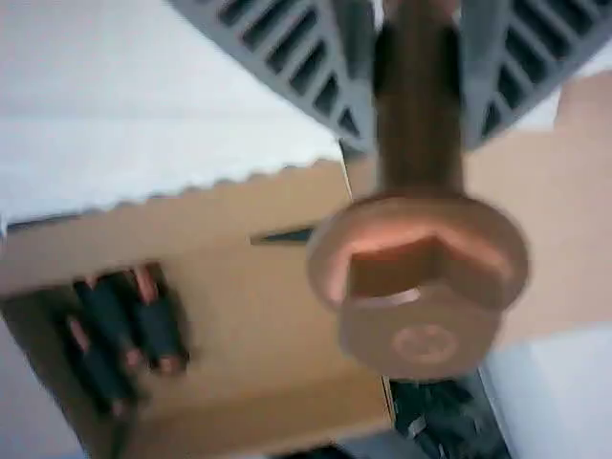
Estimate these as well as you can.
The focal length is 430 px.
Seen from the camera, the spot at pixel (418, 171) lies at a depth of 64 mm.
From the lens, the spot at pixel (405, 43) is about 77 mm away.
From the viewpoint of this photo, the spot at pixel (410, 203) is 57 mm away.
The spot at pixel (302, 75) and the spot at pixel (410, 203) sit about 31 mm from each other.
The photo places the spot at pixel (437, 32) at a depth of 77 mm.
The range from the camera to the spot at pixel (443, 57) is 75 mm.
